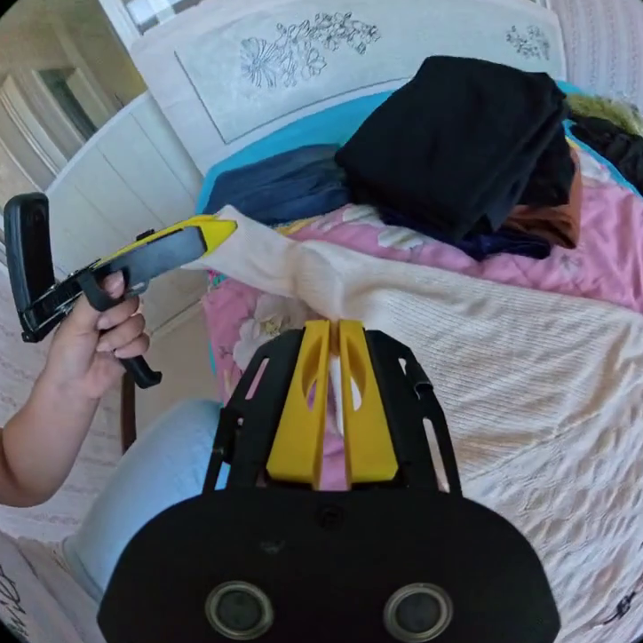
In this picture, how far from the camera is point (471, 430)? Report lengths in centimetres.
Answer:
18.4 cm
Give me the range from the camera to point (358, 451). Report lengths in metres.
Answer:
0.063 m
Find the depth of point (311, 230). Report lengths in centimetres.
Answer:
38.2 cm
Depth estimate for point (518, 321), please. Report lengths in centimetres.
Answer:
21.7 cm
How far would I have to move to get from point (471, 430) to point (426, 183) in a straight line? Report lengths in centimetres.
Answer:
24.9 cm
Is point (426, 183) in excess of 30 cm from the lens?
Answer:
No
